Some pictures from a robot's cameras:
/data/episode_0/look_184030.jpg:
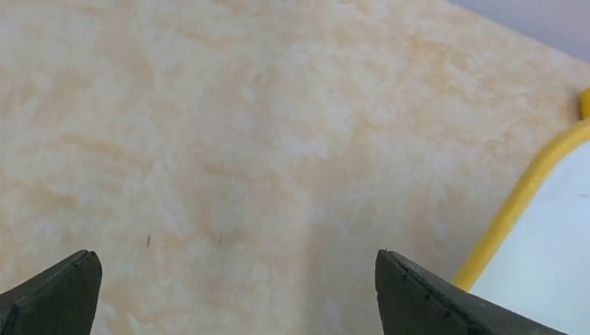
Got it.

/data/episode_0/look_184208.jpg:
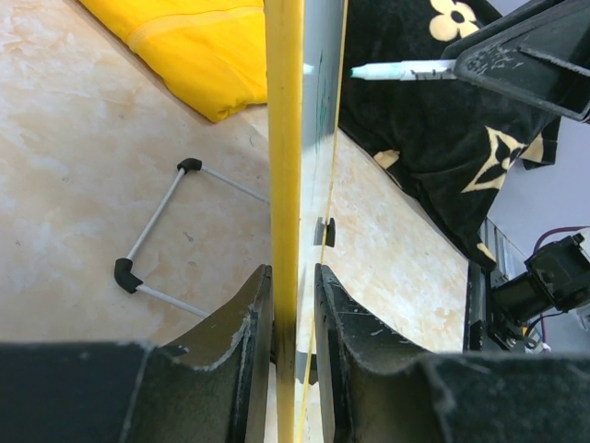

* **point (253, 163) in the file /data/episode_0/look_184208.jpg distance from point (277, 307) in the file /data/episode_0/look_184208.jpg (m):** 0.349
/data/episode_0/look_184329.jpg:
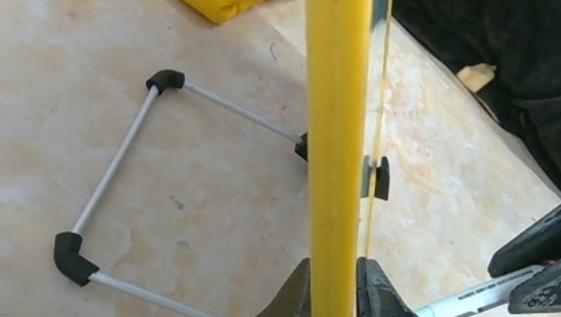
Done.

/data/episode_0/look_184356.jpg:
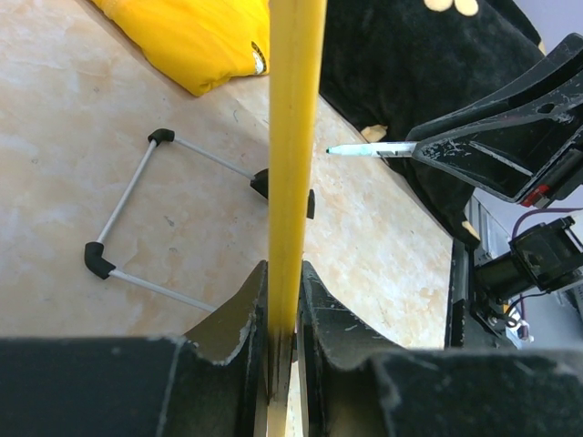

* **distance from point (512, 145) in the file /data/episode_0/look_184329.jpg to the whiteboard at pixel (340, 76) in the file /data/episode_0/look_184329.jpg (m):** 0.610
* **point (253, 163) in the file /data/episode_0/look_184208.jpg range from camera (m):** 0.451
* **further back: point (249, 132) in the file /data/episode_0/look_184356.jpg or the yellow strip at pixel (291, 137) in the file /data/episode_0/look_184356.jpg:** point (249, 132) in the file /data/episode_0/look_184356.jpg
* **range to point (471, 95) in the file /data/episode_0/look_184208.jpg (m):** 0.611
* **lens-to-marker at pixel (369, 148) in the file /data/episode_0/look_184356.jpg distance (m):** 0.266
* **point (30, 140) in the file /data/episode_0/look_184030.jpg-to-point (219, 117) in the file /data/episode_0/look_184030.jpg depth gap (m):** 0.069
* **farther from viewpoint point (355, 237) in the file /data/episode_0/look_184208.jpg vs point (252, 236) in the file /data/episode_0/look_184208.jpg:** point (355, 237) in the file /data/episode_0/look_184208.jpg
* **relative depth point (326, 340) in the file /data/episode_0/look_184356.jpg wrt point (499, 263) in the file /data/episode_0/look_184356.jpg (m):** -0.513
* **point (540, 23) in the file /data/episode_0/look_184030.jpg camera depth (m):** 0.609
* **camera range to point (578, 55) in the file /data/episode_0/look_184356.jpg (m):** 0.242
